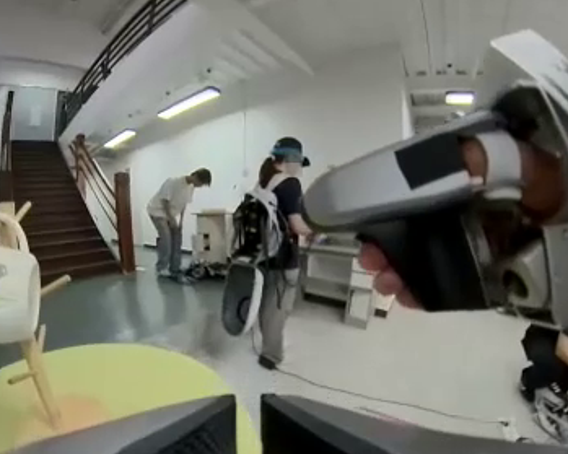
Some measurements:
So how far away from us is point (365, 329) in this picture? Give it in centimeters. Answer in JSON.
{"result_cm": 205.4}
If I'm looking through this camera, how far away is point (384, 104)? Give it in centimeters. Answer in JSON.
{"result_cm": 235.4}
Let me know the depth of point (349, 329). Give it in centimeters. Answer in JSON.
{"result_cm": 205.6}
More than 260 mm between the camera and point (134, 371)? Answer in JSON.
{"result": true}
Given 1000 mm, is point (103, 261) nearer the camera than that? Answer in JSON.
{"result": false}
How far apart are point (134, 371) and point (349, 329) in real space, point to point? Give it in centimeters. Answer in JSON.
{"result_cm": 200.5}
